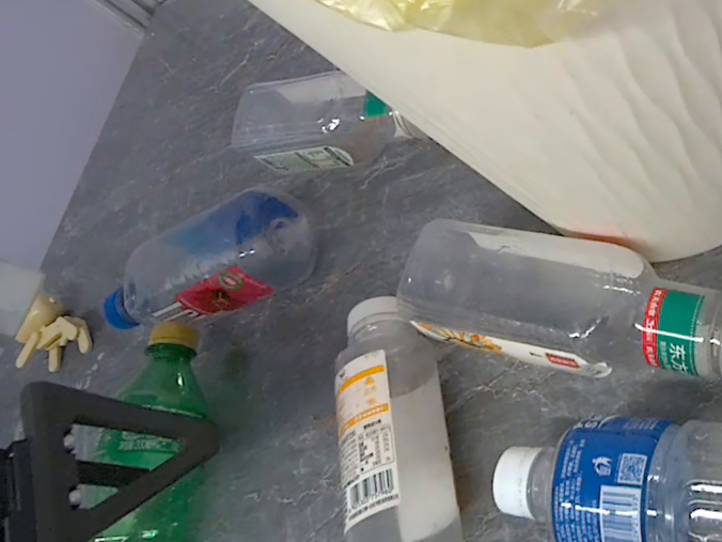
<question>What's farther from the viewpoint: the surface at (x=112, y=372) or the red-label bottle at (x=217, y=266)?
1: the surface at (x=112, y=372)
2: the red-label bottle at (x=217, y=266)</question>
<answer>1</answer>
<question>What depth does the camera see the surface at (x=132, y=499) at?
1: 1172 mm
2: 373 mm
3: 661 mm</question>
<answer>2</answer>
<question>Tell me how much more distant the surface at (x=583, y=183) is than the surface at (x=446, y=77).
1: 138 mm
2: 84 mm
3: 52 mm</question>
<answer>3</answer>
<question>Calculate the distance from the surface at (x=583, y=183) to the surface at (x=446, y=77).
1: 62 mm
2: 44 mm
3: 128 mm
4: 89 mm</question>
<answer>4</answer>
<question>Need to know the nearer one: the surface at (x=385, y=251) or the surface at (x=406, y=387).
1: the surface at (x=385, y=251)
2: the surface at (x=406, y=387)</question>
<answer>2</answer>
<question>How far away does the surface at (x=145, y=199) sit from the point where this was shot?
1: 571 mm
2: 805 mm
3: 288 mm
4: 405 mm</question>
<answer>2</answer>
